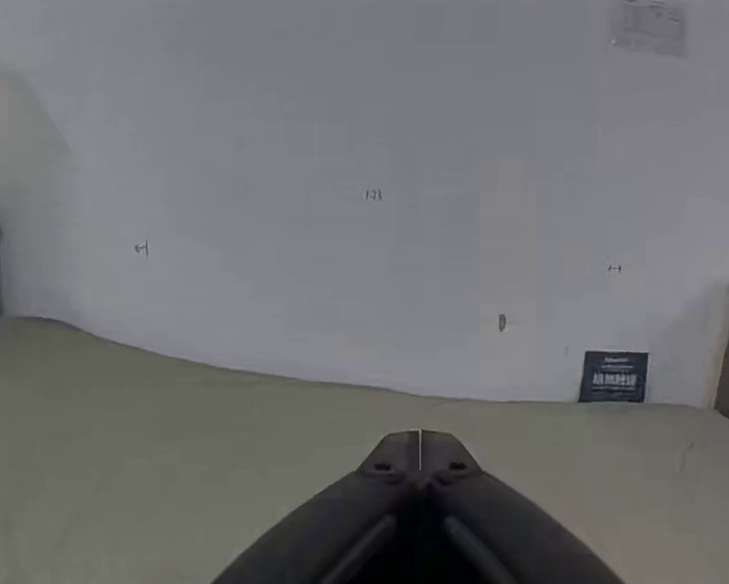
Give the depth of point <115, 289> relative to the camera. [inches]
51.8 inches
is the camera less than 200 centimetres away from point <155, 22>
Yes
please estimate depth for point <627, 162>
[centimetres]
102.3 centimetres
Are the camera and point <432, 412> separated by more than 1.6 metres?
No
